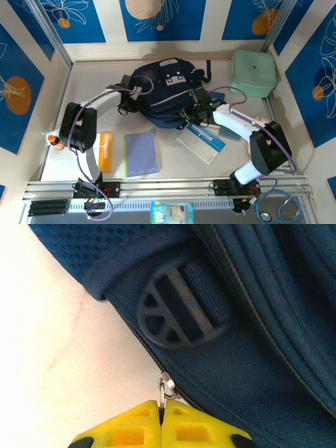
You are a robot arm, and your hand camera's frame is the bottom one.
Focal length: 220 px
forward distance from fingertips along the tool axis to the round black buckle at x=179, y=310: 5 millimeters
